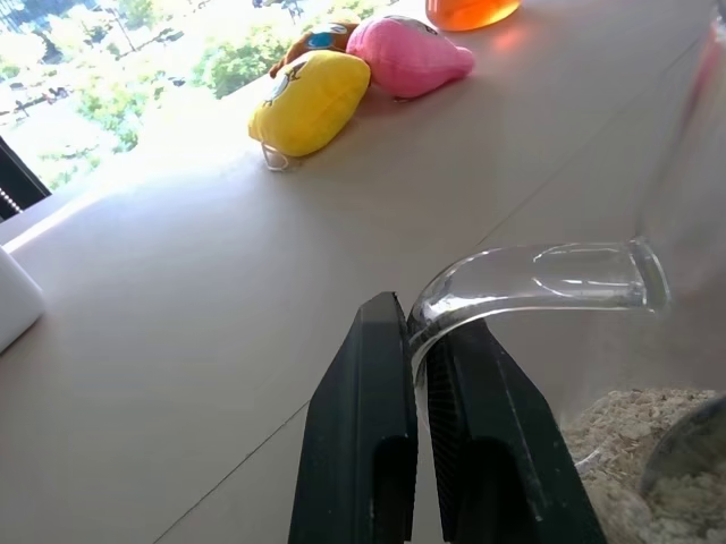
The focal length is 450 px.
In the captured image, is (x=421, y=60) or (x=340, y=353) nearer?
(x=340, y=353)

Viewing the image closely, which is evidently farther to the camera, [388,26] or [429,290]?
[388,26]

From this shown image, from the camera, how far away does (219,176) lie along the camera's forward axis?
0.352 metres

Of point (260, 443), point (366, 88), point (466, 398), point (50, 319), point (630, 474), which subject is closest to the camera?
point (466, 398)

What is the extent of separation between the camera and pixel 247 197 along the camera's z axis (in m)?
0.318

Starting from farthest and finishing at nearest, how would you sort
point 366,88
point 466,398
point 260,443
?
point 366,88
point 260,443
point 466,398

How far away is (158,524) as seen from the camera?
6.22 inches

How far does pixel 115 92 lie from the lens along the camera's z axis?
3.475 feet

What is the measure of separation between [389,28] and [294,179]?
5.77 inches

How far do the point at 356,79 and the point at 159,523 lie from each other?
0.309m

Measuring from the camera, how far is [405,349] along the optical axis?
73 millimetres

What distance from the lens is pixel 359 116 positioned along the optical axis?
351 millimetres

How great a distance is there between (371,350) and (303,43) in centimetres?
38.9

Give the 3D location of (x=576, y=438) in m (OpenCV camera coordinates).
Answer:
(0.060, 0.047, 0.125)

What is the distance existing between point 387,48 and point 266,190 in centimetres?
15.1

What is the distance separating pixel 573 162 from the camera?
0.243 metres

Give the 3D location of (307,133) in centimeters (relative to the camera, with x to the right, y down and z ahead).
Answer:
(-4.2, -10.3, 33.0)

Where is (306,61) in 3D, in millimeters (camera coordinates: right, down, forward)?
(-44, -161, 340)

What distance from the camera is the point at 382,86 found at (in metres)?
0.363

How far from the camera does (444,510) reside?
70 millimetres

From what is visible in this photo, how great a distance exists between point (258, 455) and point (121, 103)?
116.9 cm

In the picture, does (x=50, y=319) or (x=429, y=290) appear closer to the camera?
(x=429, y=290)

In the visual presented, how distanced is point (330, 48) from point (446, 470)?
0.391 metres
